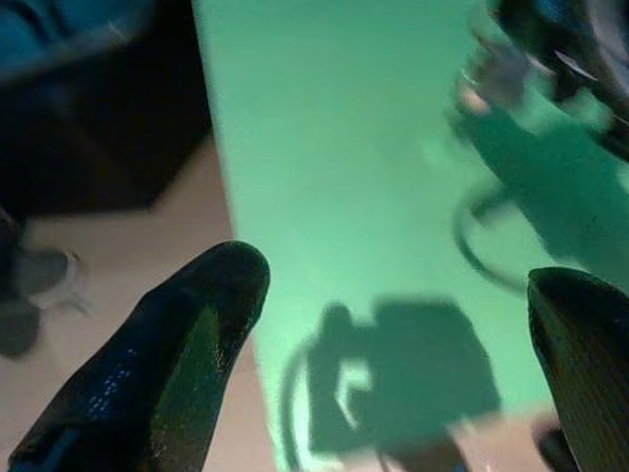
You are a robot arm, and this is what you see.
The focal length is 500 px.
Compare the spot at (247,48) with the spot at (480,155): which one is closer to the camera? Reply in plain English.
Of the spot at (247,48) and the spot at (480,155), nearest the camera position is the spot at (480,155).
Give the depth of the spot at (387,28) relative to the camera. [centimeters] Roughly is fine. Reply in plain English.
The depth at the spot at (387,28) is 36 centimeters.
What's the z-distance of the spot at (548,242) from the camera in centimeters? Roughly is fine. Reply in plain English.
Seen from the camera, the spot at (548,242) lies at a depth of 28 centimeters.
depth of the spot at (482,343)
[centimeters] Roughly is fine. Reply in plain English.
Relative to the camera, the spot at (482,343) sits at a depth of 26 centimeters.
Ranking the spot at (35,433) and the spot at (295,406) by distance from the camera, which comes out farther? Reply in plain English.
Seen from the camera, of the spot at (35,433) and the spot at (295,406) the further one is the spot at (295,406).
How much distance lies between the spot at (482,343) and the spot at (387,28), point to point in centimeters? Roughly is fine. Reply in plain English.
The distance separating the spot at (482,343) and the spot at (387,28) is roughly 23 centimeters.
